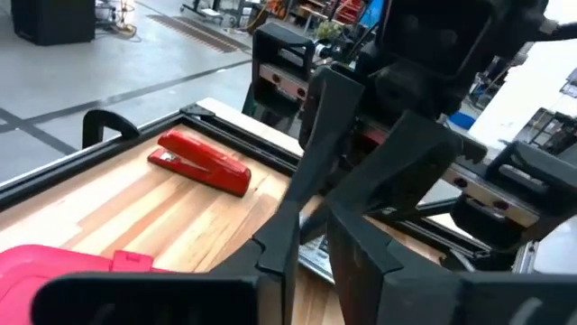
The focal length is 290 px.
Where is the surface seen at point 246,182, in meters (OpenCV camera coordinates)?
(-0.077, 0.031, 0.514)

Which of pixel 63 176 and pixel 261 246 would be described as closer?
pixel 261 246

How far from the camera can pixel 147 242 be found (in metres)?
0.381

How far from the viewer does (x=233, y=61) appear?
4067mm

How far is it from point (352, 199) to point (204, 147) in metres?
0.407

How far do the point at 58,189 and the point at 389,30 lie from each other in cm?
45.5

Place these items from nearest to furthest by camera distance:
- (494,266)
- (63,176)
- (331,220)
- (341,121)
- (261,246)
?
(261,246) < (331,220) < (341,121) < (63,176) < (494,266)

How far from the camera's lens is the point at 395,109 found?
0.578 feet

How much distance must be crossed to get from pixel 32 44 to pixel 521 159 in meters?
3.507

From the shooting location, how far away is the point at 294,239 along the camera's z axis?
7.8 centimetres

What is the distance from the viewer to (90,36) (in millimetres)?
2965

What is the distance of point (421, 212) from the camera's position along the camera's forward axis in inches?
22.95

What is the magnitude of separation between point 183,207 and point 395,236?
0.410 meters

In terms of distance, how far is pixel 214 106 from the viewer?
30.64 inches

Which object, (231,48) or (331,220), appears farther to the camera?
(231,48)

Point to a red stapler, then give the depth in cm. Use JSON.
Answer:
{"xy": [203, 162], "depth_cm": 50.2}

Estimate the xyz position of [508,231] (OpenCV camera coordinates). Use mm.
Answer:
(118, 36, 156)

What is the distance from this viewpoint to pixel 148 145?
1.785 ft
